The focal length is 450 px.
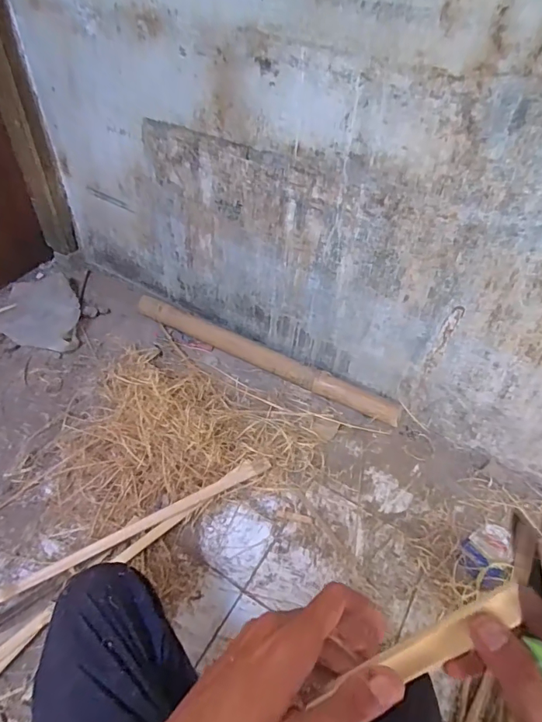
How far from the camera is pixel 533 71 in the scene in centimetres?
66.1

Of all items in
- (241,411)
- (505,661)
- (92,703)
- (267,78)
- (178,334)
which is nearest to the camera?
(505,661)

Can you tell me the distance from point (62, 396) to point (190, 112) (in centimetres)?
81.8

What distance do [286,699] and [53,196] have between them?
5.385 feet

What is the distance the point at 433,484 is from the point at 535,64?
87.6cm

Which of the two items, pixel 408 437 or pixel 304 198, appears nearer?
pixel 304 198

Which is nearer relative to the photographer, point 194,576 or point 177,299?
point 194,576

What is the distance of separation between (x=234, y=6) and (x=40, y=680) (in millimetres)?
1130

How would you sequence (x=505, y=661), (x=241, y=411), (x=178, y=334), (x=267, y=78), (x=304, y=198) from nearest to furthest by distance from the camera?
1. (x=505, y=661)
2. (x=267, y=78)
3. (x=304, y=198)
4. (x=241, y=411)
5. (x=178, y=334)

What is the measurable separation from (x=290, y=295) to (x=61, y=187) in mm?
889

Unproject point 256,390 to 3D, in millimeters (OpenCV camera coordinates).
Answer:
(-41, 84, 1290)

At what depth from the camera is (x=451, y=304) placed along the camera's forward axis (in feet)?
3.166

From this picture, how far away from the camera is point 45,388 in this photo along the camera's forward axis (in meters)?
1.284

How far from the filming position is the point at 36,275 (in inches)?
64.50

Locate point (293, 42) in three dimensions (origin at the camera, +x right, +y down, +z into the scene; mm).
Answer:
(42, -583, 820)

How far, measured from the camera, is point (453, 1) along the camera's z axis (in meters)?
0.662

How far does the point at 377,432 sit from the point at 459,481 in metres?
0.232

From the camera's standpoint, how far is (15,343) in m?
1.375

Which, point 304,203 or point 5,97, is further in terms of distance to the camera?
point 5,97

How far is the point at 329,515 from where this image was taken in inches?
41.32

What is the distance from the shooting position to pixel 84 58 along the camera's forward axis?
110.0 centimetres

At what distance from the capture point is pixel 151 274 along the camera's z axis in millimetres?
1521

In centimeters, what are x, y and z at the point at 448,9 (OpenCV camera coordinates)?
(26.6, -52.6, 67.1)
